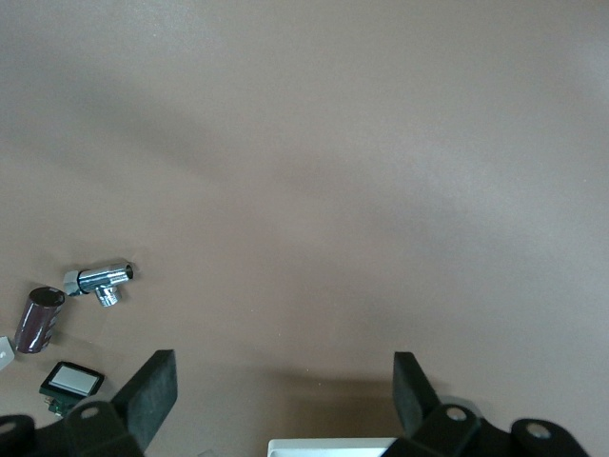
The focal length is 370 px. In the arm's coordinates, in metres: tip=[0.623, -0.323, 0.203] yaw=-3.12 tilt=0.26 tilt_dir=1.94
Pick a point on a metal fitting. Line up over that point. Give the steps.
Metal fitting: at (102, 280)
Where the gripper would land: (277, 227)
Error right in the image ≈ -0.167 m
Error up in the image ≈ -0.039 m
Image right, in the arm's axes = (cos(yaw), sin(yaw)) = (cos(-3.12), sin(-3.12)) = (-1.000, -0.022)
Image up, in the arm's axes = (-sin(yaw), cos(yaw)) = (0.022, -1.000)
Move = error right × image right + error up × image up = -0.167 × (-1.000, -0.022) + (-0.039) × (0.022, -1.000) = (0.166, 0.043) m
Goal = tip + move = (0.623, -0.323) + (0.166, 0.043) = (0.789, -0.280) m
Distance to move = √(0.166² + 0.043²) = 0.171 m
Lined up already (within 0.02 m)? 0.171 ≥ 0.02, so no
